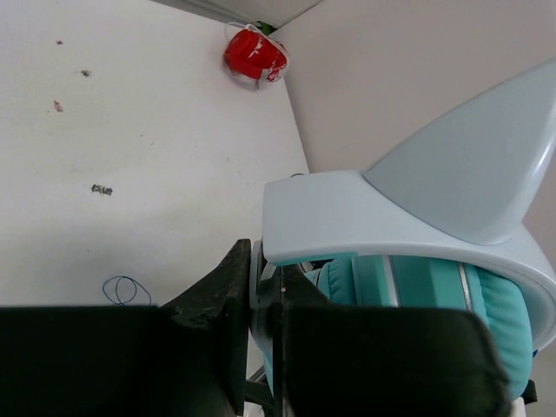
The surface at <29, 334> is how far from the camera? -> The camera is 1.3 inches from the surface at <29, 334>.
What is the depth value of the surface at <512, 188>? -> Close to 3.4 inches.
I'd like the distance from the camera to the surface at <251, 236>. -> Estimated at 27.2 inches.
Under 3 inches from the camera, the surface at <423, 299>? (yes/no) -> no
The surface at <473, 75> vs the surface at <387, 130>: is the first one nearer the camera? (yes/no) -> yes
